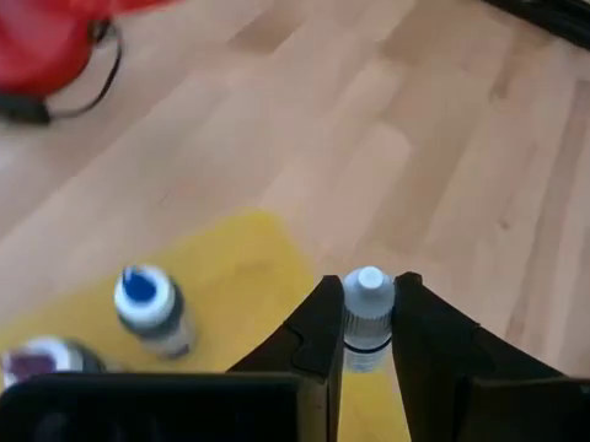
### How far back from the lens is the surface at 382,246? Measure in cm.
34.4

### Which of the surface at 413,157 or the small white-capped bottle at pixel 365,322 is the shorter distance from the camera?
small white-capped bottle at pixel 365,322

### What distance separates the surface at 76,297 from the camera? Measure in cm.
29.4

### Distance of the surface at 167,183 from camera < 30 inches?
Yes.

